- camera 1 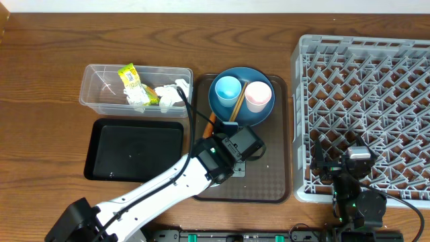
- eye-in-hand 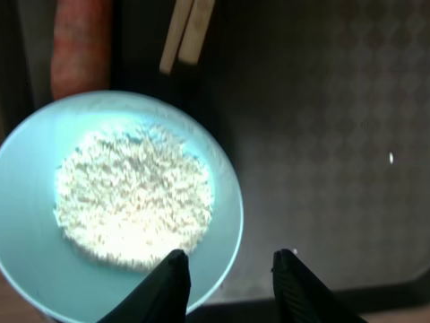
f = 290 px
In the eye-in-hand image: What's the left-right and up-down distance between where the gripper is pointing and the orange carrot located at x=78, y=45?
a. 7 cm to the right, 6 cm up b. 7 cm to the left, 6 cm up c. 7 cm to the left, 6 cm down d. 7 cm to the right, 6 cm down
b.
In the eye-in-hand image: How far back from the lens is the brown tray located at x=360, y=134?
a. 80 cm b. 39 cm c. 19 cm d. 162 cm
c.
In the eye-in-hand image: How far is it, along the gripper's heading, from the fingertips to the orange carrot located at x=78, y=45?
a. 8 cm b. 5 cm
a.
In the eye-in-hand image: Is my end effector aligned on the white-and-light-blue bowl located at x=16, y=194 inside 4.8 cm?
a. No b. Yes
a.
